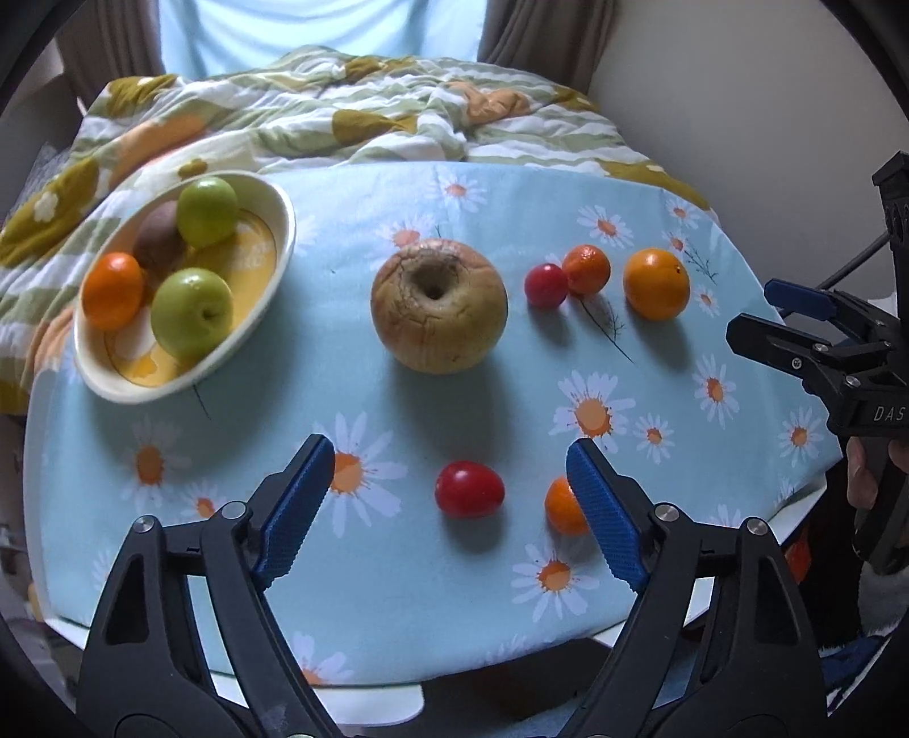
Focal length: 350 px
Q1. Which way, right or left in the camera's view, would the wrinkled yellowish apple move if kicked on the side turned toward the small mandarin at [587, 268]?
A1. left

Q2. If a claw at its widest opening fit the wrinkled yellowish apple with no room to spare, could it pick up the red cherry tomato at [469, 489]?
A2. yes

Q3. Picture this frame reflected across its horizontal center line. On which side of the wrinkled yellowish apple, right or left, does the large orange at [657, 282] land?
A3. right

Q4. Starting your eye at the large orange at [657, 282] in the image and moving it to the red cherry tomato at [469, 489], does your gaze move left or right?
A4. left

